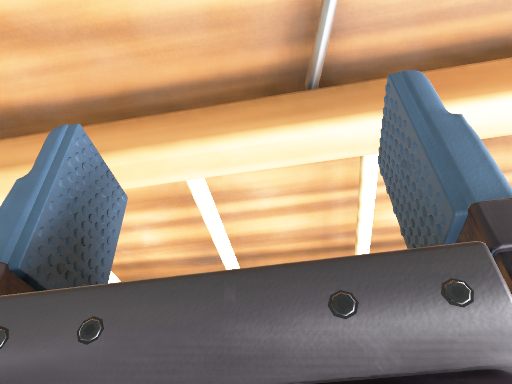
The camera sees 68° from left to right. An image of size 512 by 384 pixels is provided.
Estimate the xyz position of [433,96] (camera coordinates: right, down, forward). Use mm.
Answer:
(47, -25, 101)

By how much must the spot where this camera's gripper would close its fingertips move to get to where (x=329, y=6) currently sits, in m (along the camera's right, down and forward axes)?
(0.049, -0.094, 0.097)

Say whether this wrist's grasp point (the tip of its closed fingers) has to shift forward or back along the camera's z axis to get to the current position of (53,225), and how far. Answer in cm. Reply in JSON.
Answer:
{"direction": "back", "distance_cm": 3.0}

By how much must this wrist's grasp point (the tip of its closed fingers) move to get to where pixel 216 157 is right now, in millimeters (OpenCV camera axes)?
(-20, -6, 119)

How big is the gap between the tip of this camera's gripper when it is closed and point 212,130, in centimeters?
12.2

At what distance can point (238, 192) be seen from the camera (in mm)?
379

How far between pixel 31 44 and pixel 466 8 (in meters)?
0.289

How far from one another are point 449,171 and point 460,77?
0.191 m

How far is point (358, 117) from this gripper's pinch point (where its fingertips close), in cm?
12.8

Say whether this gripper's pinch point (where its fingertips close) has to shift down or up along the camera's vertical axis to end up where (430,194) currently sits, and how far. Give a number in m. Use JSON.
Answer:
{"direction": "down", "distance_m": 0.017}

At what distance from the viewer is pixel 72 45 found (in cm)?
25.9

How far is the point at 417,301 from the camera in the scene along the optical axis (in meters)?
0.060

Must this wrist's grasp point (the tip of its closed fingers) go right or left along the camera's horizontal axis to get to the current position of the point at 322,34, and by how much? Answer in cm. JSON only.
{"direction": "right", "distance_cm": 4.7}

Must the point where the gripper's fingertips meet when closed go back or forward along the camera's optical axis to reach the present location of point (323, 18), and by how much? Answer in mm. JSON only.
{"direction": "forward", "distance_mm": 103}

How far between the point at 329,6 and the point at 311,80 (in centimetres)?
5.1

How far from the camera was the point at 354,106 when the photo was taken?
240mm

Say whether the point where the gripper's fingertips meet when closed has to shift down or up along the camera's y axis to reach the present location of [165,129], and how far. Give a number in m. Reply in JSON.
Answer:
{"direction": "up", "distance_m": 0.026}

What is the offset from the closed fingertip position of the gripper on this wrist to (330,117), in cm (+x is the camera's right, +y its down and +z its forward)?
(5.2, -3.0, 10.7)

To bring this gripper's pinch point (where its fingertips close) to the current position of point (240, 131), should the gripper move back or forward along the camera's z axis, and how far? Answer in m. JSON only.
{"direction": "forward", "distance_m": 0.112}

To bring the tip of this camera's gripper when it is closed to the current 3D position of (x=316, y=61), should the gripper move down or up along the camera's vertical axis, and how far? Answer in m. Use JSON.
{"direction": "up", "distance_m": 0.070}
